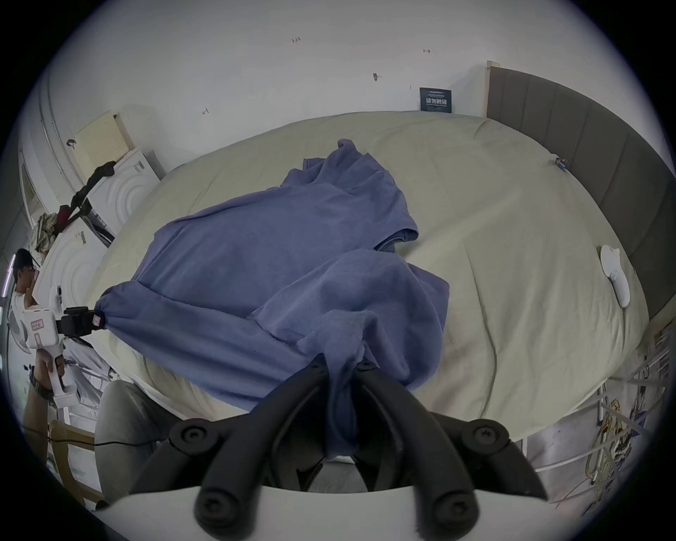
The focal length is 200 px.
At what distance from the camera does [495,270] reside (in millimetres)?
209

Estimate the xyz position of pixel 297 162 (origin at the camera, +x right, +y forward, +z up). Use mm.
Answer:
(-104, 462, 280)

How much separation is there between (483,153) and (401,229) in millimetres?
401

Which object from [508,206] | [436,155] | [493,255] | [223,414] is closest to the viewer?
[223,414]

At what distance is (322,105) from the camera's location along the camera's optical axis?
799mm

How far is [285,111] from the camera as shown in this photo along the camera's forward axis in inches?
32.47

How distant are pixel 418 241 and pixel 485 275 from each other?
0.102 m

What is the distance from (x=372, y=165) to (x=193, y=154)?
1391mm

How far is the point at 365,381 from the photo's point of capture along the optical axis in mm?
77

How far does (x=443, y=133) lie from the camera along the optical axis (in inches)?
18.09

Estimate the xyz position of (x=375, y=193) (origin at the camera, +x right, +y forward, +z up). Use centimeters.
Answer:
(5.9, 29.9, 12.2)

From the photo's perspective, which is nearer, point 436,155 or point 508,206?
point 508,206

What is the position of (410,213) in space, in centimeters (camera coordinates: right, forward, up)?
(11.1, 28.7, 8.8)

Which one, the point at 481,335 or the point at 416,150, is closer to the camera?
the point at 481,335

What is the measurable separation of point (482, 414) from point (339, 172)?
428mm

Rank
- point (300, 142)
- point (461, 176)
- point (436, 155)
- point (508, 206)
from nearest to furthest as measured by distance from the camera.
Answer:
point (508, 206), point (461, 176), point (436, 155), point (300, 142)

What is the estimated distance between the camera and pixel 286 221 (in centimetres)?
29.8

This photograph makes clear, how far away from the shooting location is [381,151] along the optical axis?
423 millimetres

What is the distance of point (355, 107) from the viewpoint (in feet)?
2.633

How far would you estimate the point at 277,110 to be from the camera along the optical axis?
0.818m

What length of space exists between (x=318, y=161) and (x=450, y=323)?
40.0 centimetres

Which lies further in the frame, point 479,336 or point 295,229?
point 295,229

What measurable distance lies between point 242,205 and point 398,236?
29.1 cm
